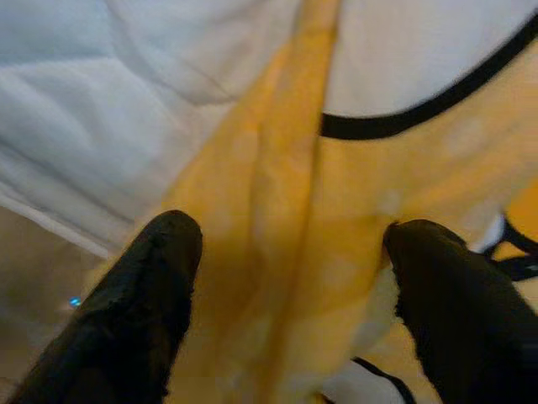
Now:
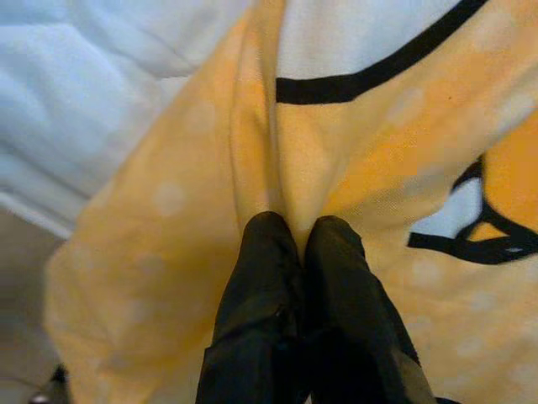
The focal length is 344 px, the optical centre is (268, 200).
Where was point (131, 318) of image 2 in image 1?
hidden
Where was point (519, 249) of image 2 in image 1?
out of view
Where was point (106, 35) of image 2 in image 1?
[148, 68]
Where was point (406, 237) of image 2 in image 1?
hidden
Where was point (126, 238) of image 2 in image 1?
hidden
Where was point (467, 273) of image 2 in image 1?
hidden
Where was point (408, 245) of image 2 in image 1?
hidden
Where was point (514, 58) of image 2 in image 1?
out of view
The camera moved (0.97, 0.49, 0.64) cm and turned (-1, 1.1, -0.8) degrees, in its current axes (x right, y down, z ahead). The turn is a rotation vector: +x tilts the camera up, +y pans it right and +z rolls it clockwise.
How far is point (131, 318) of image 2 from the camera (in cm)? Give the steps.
Same point in image 1: hidden, so can't triangulate
Depth ≈ 13.6 cm
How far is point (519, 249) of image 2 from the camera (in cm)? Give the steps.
Same point in image 1: out of view, so can't triangulate
Depth ≈ 12.7 cm
